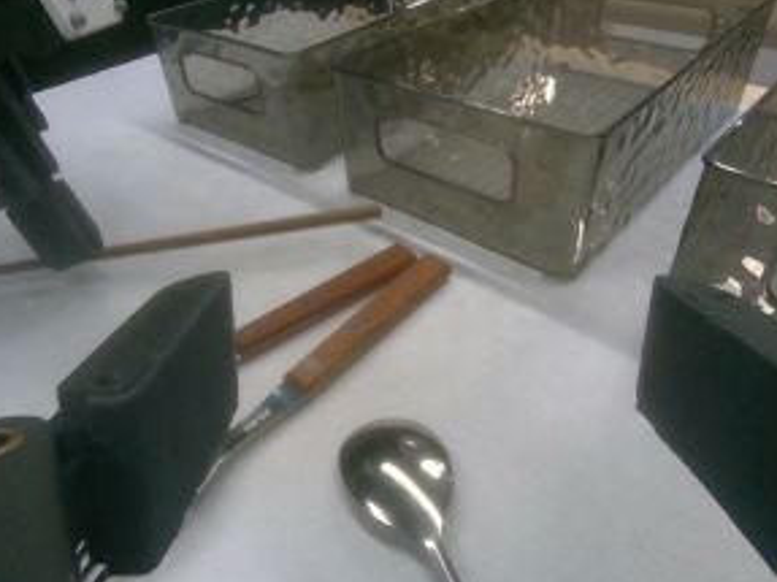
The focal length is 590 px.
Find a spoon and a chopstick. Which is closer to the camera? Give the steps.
Spoon: pixel (393, 458), depth ≈ 20.6 cm
Chopstick: pixel (293, 223), depth ≈ 31.3 cm
Depths: 20.6 < 31.3
Closer: spoon
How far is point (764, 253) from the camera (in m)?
0.207
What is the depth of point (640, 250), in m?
0.298
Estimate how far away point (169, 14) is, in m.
0.420
